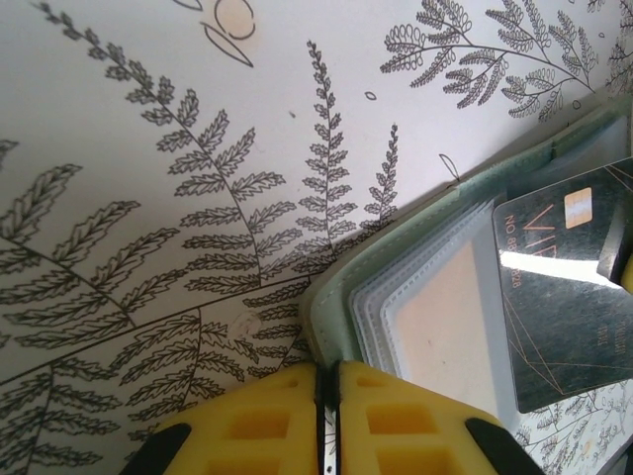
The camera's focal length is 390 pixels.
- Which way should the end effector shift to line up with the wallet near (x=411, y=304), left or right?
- In this image, the wallet near (x=411, y=304) sits on the gripper's right.
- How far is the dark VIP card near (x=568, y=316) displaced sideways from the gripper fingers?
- I need to move sideways to line up with the dark VIP card near (x=568, y=316), and the move is 8.0 cm right.
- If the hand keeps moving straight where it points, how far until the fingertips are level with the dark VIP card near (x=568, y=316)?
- Depth-wise, along the approach, the dark VIP card near (x=568, y=316) lies in front of the fingers by 3.3 cm.
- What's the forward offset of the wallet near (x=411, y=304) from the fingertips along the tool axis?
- For the fingertips to be even with the wallet near (x=411, y=304), the arm must advance 1.3 cm.
